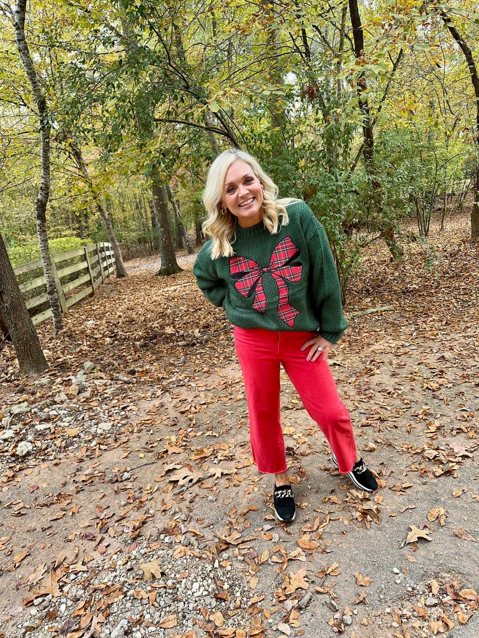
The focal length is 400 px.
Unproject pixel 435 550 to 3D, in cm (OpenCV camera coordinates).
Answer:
(102, 120, 207)

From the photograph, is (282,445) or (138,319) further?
(138,319)

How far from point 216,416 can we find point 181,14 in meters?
4.49

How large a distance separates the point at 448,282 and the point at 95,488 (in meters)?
6.22

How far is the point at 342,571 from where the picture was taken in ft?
6.77

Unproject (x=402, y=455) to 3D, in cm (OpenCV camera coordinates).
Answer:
(117, 98, 285)

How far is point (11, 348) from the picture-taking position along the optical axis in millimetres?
5906

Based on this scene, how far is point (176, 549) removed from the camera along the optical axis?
7.88 ft

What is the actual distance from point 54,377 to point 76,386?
1.57ft

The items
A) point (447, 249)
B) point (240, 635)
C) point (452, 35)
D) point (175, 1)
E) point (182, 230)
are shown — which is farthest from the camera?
point (182, 230)

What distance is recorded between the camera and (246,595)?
6.76 ft

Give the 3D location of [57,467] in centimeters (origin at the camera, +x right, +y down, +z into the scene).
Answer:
(-154, 126, 338)

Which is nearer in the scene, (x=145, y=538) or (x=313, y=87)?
(x=145, y=538)

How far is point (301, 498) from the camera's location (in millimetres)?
2617

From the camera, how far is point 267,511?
2.59 metres

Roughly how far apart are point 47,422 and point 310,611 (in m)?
3.12

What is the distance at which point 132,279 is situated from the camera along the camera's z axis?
12969mm

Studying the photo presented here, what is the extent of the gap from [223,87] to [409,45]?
204 cm

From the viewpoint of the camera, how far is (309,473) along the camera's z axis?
112 inches

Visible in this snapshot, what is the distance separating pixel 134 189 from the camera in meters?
16.4

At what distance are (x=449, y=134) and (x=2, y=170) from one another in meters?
8.23

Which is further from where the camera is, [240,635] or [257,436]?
[257,436]

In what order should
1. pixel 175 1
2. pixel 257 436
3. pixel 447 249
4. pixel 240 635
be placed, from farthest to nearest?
pixel 447 249 > pixel 175 1 > pixel 257 436 > pixel 240 635
